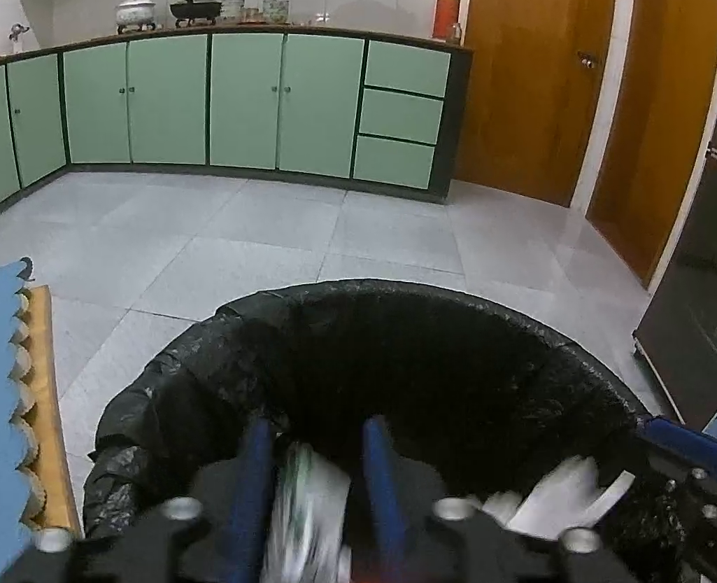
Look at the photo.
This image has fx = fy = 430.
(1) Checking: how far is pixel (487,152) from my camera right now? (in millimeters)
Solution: 2412 mm
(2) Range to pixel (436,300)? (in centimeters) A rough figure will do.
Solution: 32 cm
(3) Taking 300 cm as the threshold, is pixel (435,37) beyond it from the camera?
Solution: no
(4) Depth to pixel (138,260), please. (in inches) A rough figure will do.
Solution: 51 in
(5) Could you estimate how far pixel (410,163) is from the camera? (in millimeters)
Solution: 1958 mm
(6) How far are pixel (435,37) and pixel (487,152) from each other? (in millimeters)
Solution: 804 mm
